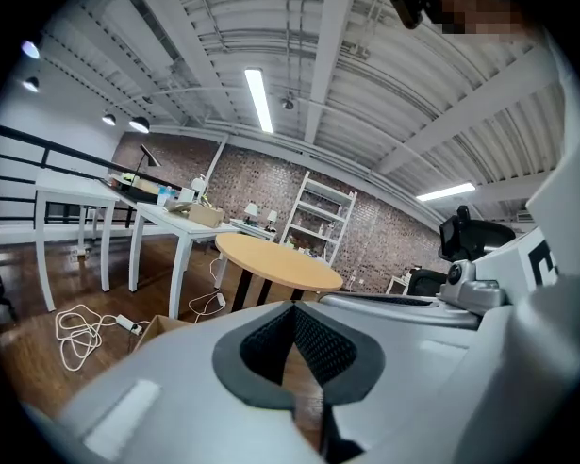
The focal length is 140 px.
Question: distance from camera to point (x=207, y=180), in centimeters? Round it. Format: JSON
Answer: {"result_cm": 290}

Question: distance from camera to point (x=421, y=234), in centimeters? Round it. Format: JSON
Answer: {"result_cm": 299}

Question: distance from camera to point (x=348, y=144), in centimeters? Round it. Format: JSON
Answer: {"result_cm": 250}

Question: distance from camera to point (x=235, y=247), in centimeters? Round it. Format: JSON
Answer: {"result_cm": 82}

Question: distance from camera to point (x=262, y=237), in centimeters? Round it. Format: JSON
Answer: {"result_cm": 232}

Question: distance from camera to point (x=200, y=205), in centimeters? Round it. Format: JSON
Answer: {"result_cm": 95}

